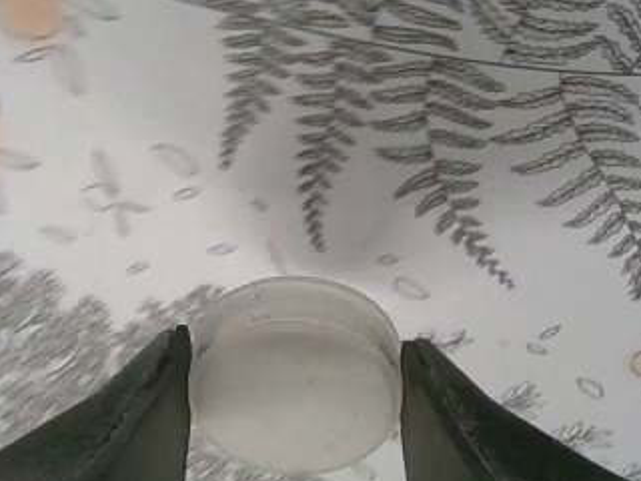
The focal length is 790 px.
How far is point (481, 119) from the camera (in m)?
0.16
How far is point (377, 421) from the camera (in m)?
0.14
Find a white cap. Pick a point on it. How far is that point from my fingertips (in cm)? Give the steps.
Where the fingertips would meet: at (297, 351), depth ≈ 14.9 cm
White cap: at (299, 373), depth ≈ 13.6 cm
Forward = object depth - fingertip depth = 13.6 - 14.9 = -1.3 cm
Right of the fingertips ≈ 0.1 cm
Down from the fingertips ≈ 0.2 cm
Total distance = √(forward² + right² + down²) = √((-1.3)² + 0.1² + 0.2²) = 1.3 cm
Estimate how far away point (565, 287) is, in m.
0.18
